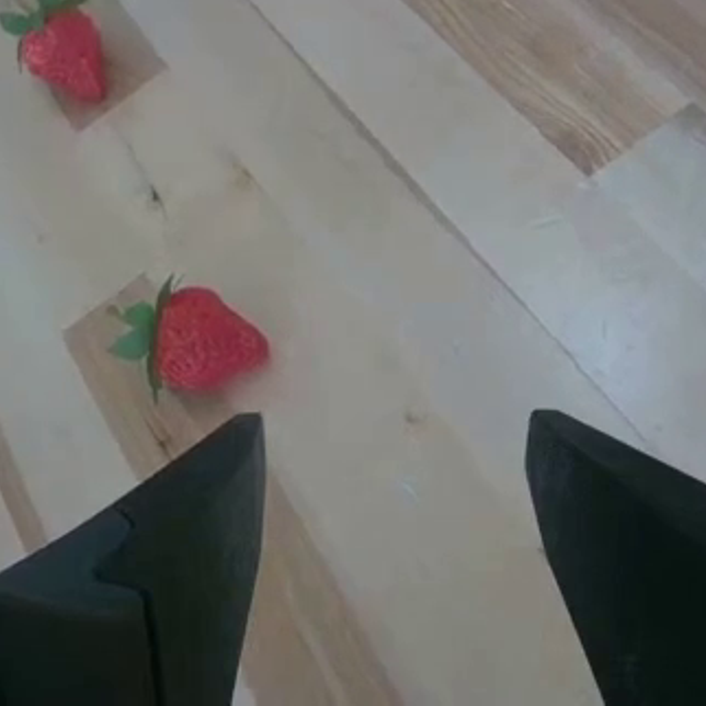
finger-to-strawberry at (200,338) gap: 12.2 cm.
